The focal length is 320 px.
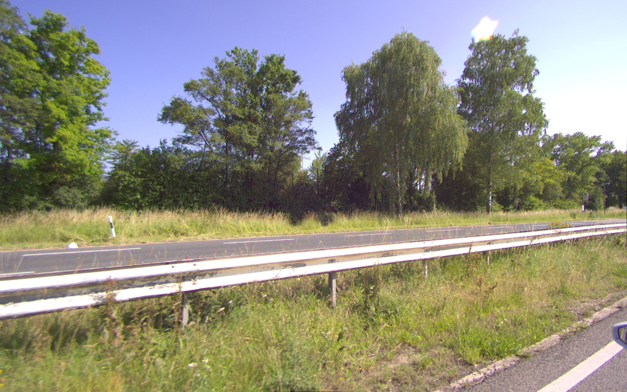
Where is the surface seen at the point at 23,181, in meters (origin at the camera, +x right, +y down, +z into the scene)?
(-17.47, -0.97, 19.19)

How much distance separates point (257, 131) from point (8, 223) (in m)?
15.9

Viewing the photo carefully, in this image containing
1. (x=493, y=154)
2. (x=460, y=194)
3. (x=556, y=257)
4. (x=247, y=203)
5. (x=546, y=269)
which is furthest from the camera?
(x=460, y=194)

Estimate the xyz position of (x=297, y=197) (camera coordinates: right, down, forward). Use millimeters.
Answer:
(-1704, -115, 30817)

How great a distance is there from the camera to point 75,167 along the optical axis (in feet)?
62.5

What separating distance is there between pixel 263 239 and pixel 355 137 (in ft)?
45.4

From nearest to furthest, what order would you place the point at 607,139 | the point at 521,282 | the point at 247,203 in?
the point at 521,282
the point at 247,203
the point at 607,139

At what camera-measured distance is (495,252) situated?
22.2 feet

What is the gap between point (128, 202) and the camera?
22338 mm

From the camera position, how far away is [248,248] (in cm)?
1272

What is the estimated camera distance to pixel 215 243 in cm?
1469

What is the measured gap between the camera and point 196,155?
23395 millimetres

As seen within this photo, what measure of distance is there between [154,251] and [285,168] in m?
17.0

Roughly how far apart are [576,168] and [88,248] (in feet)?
288

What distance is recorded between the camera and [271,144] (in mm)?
27173

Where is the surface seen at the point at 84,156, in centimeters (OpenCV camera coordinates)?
(-1582, -271, 2197)

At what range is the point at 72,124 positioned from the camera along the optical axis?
21.6m

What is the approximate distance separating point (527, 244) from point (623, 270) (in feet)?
6.13

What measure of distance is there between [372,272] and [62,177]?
2451 cm

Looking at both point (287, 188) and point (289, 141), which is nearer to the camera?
point (289, 141)

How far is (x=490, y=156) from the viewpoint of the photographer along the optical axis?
33.7 metres

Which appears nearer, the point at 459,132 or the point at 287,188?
the point at 459,132

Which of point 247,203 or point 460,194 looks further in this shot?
point 460,194
